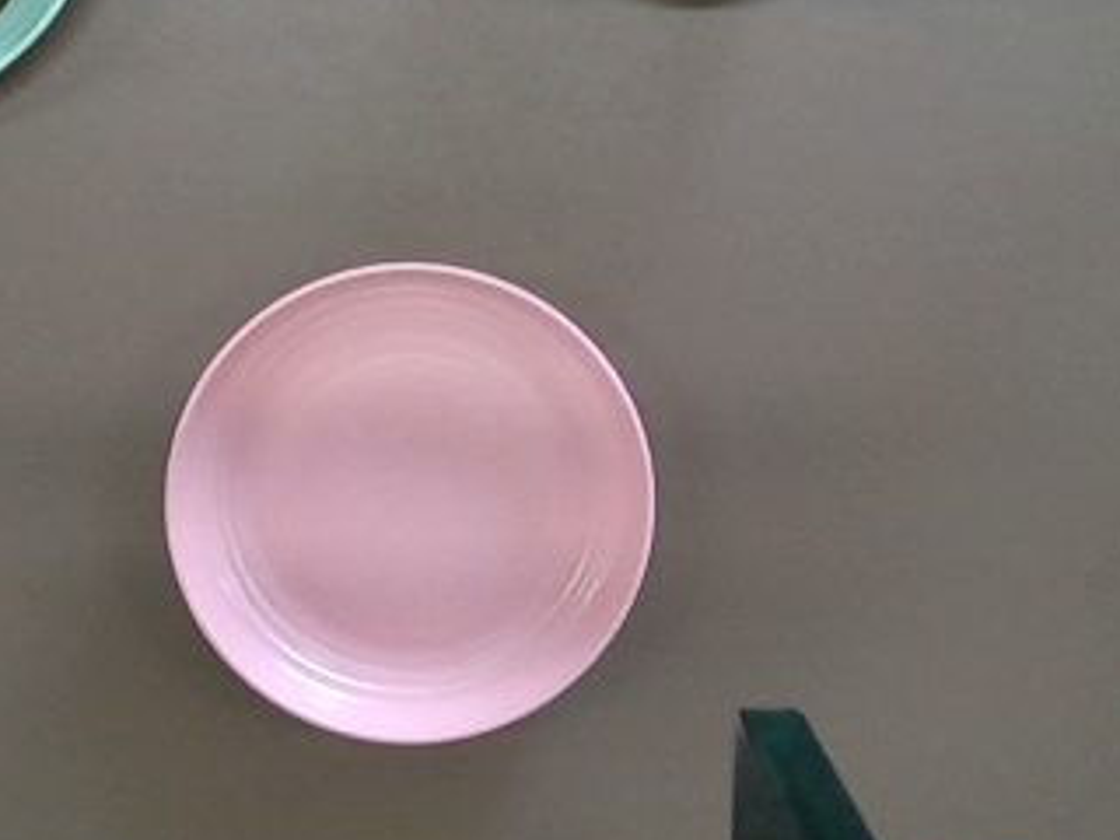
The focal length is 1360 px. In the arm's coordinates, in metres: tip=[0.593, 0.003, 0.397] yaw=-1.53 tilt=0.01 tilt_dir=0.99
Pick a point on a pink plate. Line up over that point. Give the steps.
Pink plate: pixel (407, 484)
Going straight down, the gripper lands at: (410, 301)
Error right in the picture ≈ -0.003 m
Error up in the picture ≈ -0.079 m
Picture right, in the arm's axes = (cos(yaw), sin(yaw)) = (cos(-1.53), sin(-1.53)) = (0.041, -0.999)
Picture up, in the arm's axes = (-sin(yaw), cos(yaw)) = (0.999, 0.041)
Move = error right * picture right + error up * picture up = -0.003 * (0.041, -0.999) + (-0.079) * (0.999, 0.041) = (-0.079, 0.000) m
New position = tip + move = (0.593, 0.003) + (-0.079, 0.000) = (0.514, 0.003) m
Distance to move = sqrt((-0.079)^2 + 0.000^2) = 0.079 m
Lined up before moving (within 0.02 m)? 0.079 >= 0.02, so no
